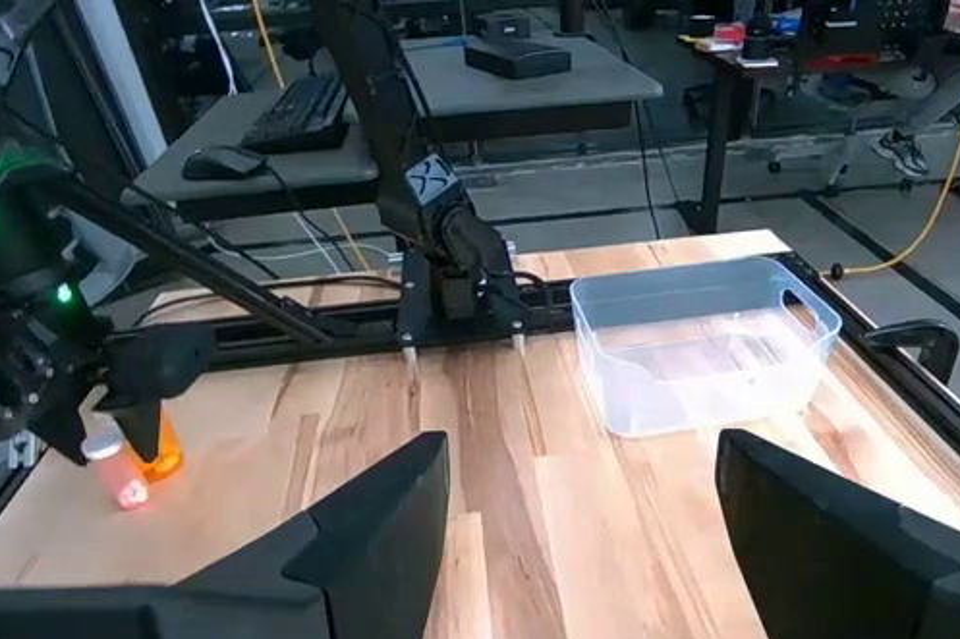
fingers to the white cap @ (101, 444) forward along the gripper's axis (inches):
11.1
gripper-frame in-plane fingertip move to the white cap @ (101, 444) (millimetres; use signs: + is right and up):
-309, -159
